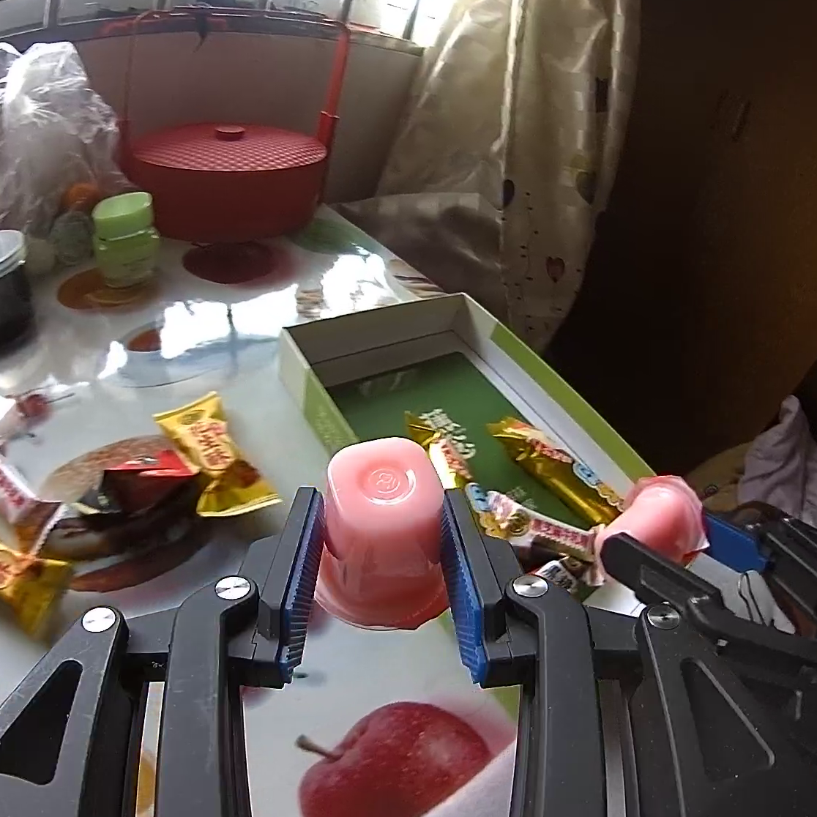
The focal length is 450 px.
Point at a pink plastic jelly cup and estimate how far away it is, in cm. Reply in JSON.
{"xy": [380, 575], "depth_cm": 10.1}
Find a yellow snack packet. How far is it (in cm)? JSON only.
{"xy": [197, 426], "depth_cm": 21.7}
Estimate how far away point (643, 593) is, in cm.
12.6
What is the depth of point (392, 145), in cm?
67.6
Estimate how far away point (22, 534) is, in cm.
15.3
